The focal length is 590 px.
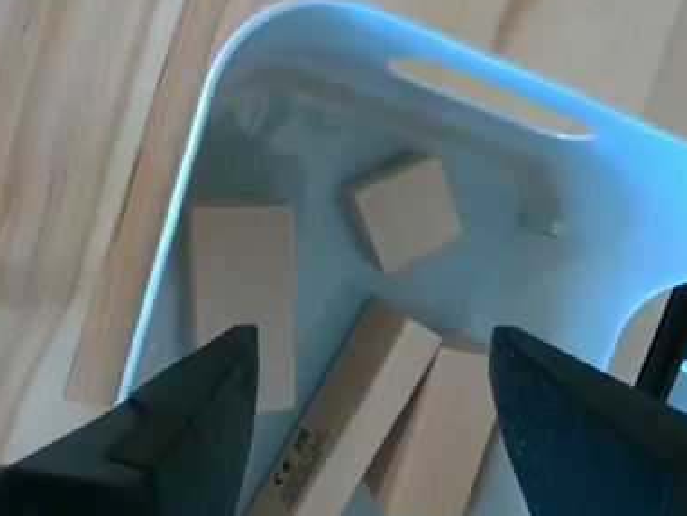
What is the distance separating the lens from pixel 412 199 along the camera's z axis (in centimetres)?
19.6

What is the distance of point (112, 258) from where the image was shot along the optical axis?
184mm

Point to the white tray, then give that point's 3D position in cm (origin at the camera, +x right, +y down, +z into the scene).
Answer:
(669, 195), at (8.6, -1.6, 15.5)

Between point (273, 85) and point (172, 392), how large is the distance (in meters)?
0.134

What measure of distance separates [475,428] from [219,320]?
9.5 cm

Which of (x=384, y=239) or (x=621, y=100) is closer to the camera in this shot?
(x=384, y=239)

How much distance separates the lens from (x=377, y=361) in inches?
7.38

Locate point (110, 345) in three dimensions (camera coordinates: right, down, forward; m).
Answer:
(-0.076, 0.029, 0.189)

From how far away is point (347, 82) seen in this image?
0.188 m

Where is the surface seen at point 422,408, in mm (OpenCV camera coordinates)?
(26, 49, 191)

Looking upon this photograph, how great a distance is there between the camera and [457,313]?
22.2 cm

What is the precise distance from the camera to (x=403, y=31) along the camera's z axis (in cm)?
11.5

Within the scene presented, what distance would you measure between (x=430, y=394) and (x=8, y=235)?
140 millimetres

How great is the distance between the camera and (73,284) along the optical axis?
181 mm

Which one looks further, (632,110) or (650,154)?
(632,110)

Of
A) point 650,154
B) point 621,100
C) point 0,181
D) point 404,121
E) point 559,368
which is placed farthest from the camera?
point 621,100

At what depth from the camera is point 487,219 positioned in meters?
0.217

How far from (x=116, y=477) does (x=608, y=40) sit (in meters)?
0.241
